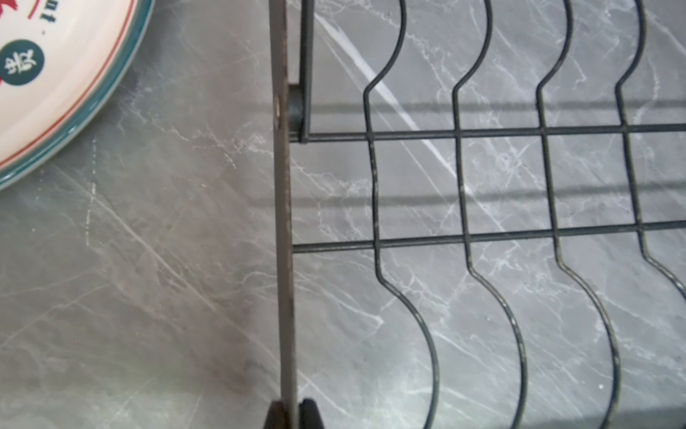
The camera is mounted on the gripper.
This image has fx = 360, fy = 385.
The z-distance from the camera to pixel [93, 23] is 13.3 centimeters.
From where the picture was taken, pixel [497, 316] is about 16.2 centimeters away.
From where the picture was taken, pixel [453, 0] is about 17.8 centimeters away.
Between pixel [98, 170] and pixel [487, 141], the one closer to the camera is pixel [98, 170].
The estimated depth of pixel [583, 283] from the camera is 17.0 centimeters.
By my estimate, pixel [682, 260] is 18.4 centimeters from the camera.
